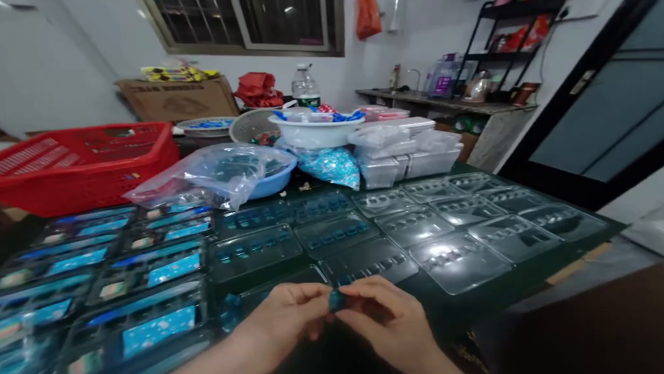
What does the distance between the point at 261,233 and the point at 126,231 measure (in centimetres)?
29.0

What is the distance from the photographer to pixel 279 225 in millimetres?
463

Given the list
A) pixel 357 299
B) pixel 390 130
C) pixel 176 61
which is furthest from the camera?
pixel 176 61

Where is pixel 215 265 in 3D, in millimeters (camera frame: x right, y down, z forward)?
(-209, 190, 380)

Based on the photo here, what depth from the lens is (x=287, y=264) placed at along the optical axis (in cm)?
36.5

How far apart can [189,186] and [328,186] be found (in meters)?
0.323

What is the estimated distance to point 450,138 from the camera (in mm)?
616

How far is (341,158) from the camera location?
0.590 metres

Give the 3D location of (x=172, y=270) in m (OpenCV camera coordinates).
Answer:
(-0.270, 0.191, 0.363)

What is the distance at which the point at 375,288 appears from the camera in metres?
0.202

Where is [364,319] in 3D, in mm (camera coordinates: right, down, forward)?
(31, 172, 188)

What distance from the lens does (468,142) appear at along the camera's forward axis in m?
1.358

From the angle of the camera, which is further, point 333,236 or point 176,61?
point 176,61

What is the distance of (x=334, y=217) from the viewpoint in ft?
1.565

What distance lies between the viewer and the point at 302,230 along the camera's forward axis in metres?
0.439

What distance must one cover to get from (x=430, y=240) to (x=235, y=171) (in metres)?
0.439

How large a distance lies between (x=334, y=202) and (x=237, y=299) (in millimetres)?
318

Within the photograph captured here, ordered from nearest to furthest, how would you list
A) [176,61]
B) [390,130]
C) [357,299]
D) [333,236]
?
[357,299], [333,236], [390,130], [176,61]

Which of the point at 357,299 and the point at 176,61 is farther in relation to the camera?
the point at 176,61

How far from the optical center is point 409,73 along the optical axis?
184.4 cm

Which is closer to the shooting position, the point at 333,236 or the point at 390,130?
the point at 333,236

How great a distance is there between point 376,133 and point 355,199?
0.247m

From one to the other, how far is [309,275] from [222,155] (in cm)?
36.4
